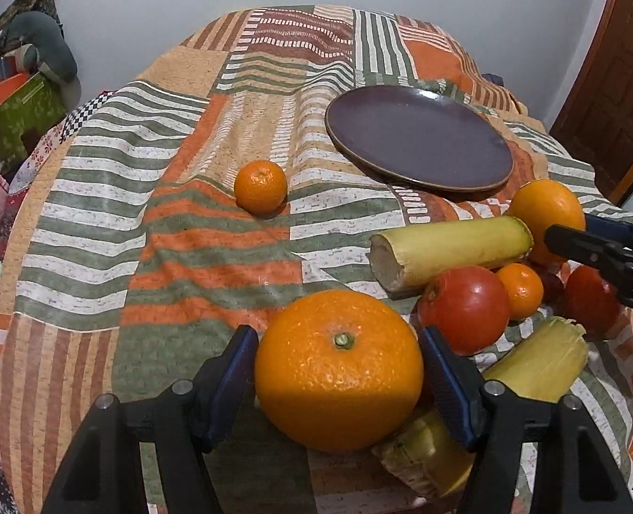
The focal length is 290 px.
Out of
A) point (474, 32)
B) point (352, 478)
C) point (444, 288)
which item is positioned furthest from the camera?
point (474, 32)

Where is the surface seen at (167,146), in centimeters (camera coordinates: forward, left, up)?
(23.2, 14.1, 10.2)

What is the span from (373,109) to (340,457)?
0.989 feet

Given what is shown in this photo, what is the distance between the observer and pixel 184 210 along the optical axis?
6.73 inches

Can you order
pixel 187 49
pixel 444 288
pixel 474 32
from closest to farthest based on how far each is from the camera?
pixel 444 288
pixel 187 49
pixel 474 32

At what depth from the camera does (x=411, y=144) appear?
0.815 feet

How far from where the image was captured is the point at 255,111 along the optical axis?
29.9 cm

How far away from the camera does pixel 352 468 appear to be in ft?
0.302

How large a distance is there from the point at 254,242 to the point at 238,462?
0.116 metres

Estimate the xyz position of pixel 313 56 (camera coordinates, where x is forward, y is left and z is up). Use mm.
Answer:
(367, 11, 307)

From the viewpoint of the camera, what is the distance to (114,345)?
0.418ft

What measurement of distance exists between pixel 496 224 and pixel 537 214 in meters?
0.034

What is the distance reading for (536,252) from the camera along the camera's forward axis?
0.157 metres

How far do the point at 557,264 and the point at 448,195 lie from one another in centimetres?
10.6

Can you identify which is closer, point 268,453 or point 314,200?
point 268,453

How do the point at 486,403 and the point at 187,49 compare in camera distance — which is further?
the point at 187,49

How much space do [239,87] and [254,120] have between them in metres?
0.075

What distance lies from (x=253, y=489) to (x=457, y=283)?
0.125 meters

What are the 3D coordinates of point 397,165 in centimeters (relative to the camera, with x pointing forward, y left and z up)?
(22.3, -6.6, 7.6)

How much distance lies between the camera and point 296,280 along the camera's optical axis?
0.500 feet

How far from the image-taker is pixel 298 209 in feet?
0.671

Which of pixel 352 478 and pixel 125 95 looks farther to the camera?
pixel 125 95

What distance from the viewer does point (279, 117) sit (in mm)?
290
